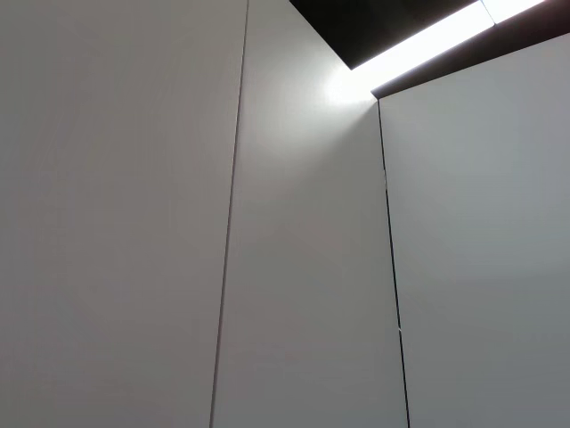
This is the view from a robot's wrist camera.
> Need to know the nearer one: the spot at pixel <340, 188> or the spot at pixel <199, 131>.
The spot at pixel <199, 131>.
> Please estimate how far the spot at pixel <91, 319> lies from the spot at pixel <473, 353>.
Approximately 63.1 cm.
> What depth does the camera see the spot at pixel <431, 279> at?
Approximately 95.1 cm.
> Please report the distance between the lens and the spot at pixel <473, 353>.
Approximately 85.3 cm.
